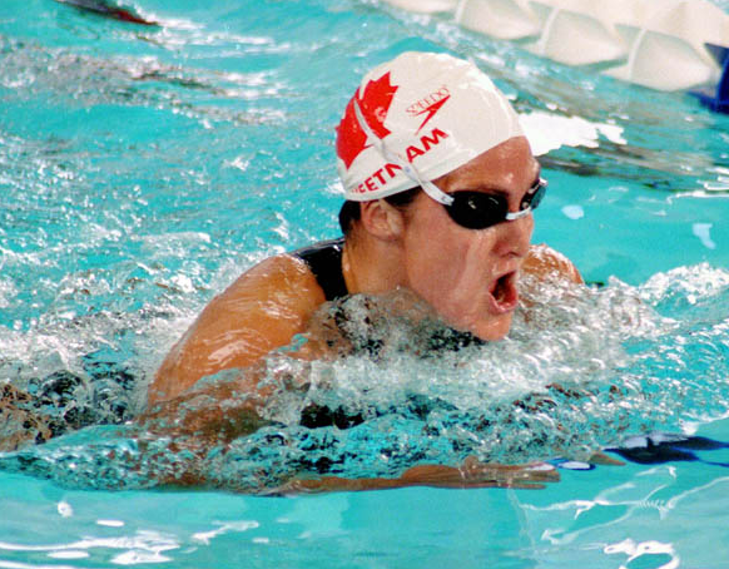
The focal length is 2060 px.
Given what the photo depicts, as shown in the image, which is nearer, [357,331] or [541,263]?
[357,331]

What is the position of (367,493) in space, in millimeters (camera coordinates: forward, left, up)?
(4958, -8, -502)

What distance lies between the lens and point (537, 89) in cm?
1269

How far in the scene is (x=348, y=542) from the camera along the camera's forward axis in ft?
15.2

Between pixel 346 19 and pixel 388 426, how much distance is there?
960cm

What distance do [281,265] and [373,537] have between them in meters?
1.31

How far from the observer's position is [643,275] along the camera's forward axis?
8977mm

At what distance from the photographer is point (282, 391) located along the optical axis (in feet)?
17.1

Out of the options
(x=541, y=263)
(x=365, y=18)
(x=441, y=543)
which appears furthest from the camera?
(x=365, y=18)

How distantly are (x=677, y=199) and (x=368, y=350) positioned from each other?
464 cm

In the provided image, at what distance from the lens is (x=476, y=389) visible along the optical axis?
574 centimetres

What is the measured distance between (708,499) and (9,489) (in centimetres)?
172

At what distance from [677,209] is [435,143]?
15.6ft

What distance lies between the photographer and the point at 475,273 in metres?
5.46

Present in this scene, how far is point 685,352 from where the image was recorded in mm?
6626

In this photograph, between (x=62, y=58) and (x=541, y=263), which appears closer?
(x=541, y=263)

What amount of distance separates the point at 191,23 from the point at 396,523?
10.9m

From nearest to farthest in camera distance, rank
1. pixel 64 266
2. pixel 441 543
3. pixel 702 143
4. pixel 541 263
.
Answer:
pixel 441 543, pixel 541 263, pixel 64 266, pixel 702 143

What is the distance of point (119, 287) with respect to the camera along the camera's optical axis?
8132mm

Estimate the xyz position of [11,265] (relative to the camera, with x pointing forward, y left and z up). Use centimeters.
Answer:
(852, 146, 8)

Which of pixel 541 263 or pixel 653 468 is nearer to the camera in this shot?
pixel 653 468

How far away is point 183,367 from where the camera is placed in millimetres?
5086

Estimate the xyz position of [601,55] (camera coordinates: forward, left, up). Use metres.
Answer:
(13.50, -1.56, 1.50)
